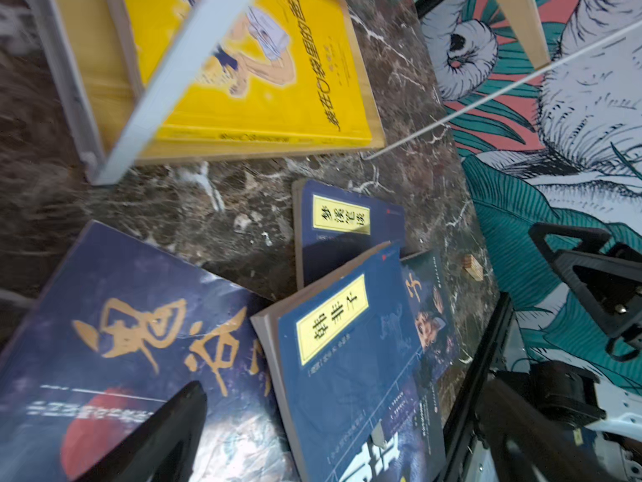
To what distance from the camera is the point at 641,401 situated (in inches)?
15.16

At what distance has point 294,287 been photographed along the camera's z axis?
264 mm

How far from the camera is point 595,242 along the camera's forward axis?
286 millimetres

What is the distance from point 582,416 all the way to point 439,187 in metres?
0.397

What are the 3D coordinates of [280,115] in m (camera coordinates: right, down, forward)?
(-0.030, -0.090, 0.218)

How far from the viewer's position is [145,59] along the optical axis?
0.511ft

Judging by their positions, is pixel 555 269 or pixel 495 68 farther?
pixel 495 68

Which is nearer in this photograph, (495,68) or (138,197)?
(138,197)

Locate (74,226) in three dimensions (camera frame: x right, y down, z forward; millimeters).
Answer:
(-136, -8, 168)

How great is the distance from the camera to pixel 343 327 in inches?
9.31

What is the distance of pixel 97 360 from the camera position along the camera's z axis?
140 millimetres

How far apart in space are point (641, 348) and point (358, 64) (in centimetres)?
39.2

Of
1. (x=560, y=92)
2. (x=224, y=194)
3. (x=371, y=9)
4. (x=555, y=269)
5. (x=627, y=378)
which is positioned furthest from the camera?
(x=627, y=378)

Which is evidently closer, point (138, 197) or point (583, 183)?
point (138, 197)

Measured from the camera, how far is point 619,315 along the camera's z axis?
0.233m

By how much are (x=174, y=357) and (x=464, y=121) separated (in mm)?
782

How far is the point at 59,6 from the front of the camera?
14.9 centimetres

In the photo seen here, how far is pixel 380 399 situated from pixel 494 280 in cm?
56.0

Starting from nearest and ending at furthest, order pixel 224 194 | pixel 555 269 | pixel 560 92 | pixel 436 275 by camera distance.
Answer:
pixel 224 194 → pixel 555 269 → pixel 436 275 → pixel 560 92

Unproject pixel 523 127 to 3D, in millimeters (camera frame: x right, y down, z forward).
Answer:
(474, -248, 621)

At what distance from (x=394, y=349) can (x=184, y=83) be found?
273 millimetres

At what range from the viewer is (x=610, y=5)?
487 mm

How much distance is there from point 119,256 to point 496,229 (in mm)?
800
